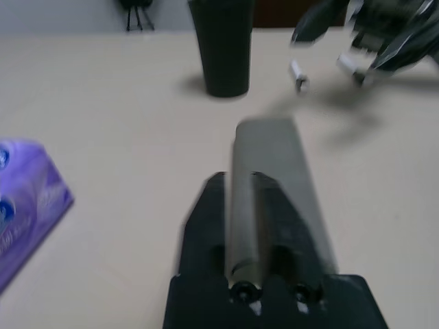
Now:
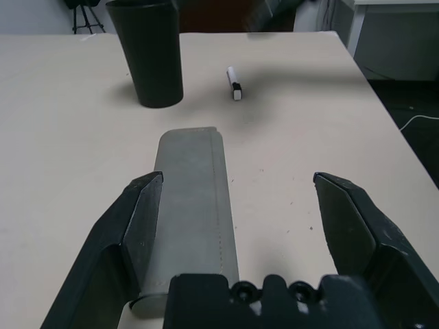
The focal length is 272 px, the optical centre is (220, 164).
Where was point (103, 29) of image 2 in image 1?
[153, 28]
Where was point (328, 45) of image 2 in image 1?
hidden
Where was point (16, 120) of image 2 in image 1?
[98, 109]
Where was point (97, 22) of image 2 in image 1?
[148, 21]
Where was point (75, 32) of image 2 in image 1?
[128, 31]
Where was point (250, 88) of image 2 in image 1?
[315, 80]
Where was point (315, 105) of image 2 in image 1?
[387, 96]
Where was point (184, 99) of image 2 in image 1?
[249, 89]
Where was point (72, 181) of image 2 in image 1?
[155, 163]
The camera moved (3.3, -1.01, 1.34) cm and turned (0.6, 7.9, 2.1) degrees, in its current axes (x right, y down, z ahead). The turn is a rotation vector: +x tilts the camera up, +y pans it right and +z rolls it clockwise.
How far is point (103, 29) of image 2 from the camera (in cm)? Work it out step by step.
In image 1: (153, 28)
Lens distortion: small
Corrected for the turn = (153, 28) rotated by (-0.6, -7.9, -2.1) degrees = (107, 29)
Disparity in x = 107 - 103 = 4 px, too small to triangulate
Depth by eye ≈ 212.6 cm
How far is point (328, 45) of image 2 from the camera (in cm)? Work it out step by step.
In image 1: hidden, so can't triangulate
Depth by eye ≈ 51.3 cm
